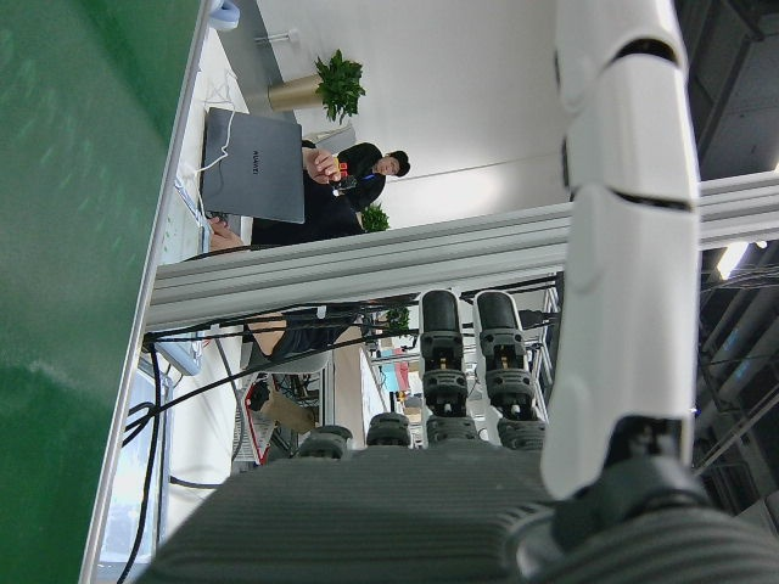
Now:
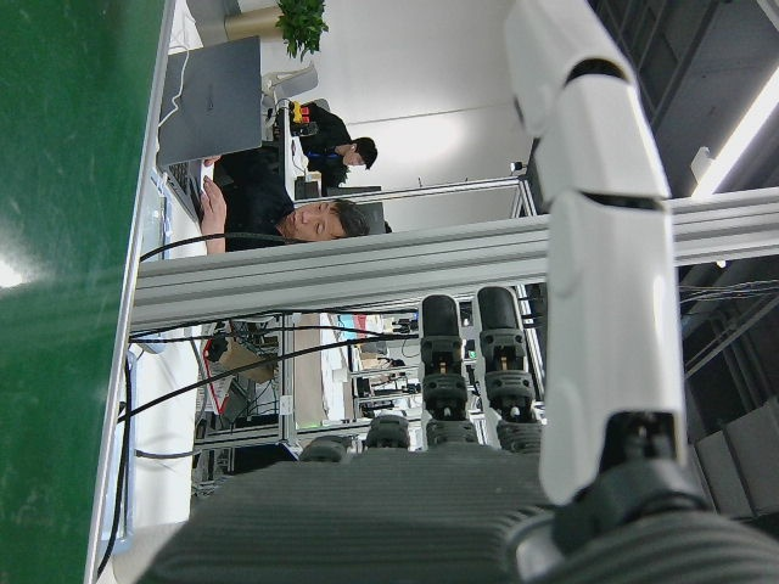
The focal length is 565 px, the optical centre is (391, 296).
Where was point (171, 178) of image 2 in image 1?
[209, 216]
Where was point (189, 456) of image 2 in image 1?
hidden
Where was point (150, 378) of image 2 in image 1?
[185, 407]
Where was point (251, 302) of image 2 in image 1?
[273, 298]
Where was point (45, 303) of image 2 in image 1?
[58, 246]
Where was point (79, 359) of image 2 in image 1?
[91, 310]
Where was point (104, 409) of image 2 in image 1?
[115, 367]
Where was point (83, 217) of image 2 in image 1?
[102, 182]
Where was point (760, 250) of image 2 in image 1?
out of view
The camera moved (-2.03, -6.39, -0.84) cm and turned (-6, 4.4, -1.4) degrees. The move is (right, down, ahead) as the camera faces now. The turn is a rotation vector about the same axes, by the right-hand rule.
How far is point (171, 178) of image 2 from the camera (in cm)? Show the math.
Same point in image 1: (209, 216)
Lens distortion: small
Corrected for the turn = (209, 216) rotated by (6, -4.4, 1.4) degrees = (158, 146)
Shift in y = 146 - 178 = -32 px
Pixels from centre = 146 - 296 = -150 px
Depth = (focal length · move down - pixels from centre · move ahead) / shift = (565 · (-6.39) - (-150) · (-0.84)) / (-32) = (-3610.35 - 126) / (-32) = -3736.35 / (-32) = 116.8 cm
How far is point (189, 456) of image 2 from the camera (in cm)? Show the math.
Same point in image 1: hidden, so can't triangulate
Depth by eye ≈ 114.3 cm
